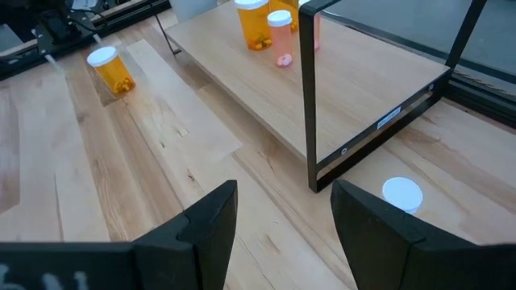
Hey, can you tell me if the small orange bottle located at (105,60) is narrower than 70 mm?

Yes

Going by the photo, to move the small orange bottle located at (105,60) to where the slim pink bottle located at (280,17) is, would you go right or left?

right

